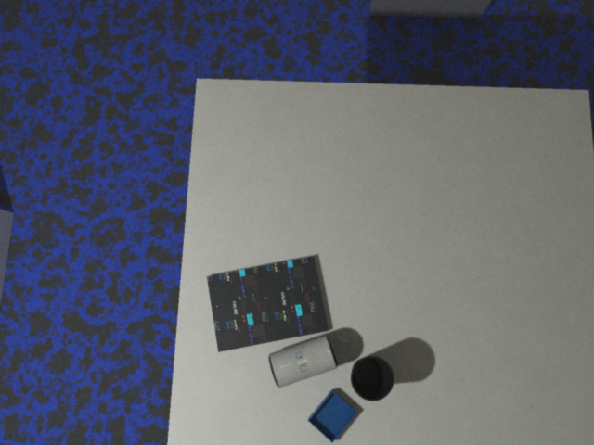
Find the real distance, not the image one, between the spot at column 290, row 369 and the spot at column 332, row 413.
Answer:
5 inches.
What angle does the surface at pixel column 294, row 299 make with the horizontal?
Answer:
0°.
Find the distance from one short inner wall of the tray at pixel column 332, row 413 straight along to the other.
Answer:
3 inches.
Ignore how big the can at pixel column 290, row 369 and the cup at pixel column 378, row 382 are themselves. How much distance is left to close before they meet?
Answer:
1 inch.
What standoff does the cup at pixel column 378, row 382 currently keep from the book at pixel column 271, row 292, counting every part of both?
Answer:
3 inches.
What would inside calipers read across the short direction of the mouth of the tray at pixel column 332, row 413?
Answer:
2 inches.
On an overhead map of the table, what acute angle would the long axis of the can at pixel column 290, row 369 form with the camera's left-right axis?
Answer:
18°.
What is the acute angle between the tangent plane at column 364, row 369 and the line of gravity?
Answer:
90°.
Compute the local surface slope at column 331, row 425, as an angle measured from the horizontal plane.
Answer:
0°.
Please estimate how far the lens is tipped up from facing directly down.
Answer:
10°.
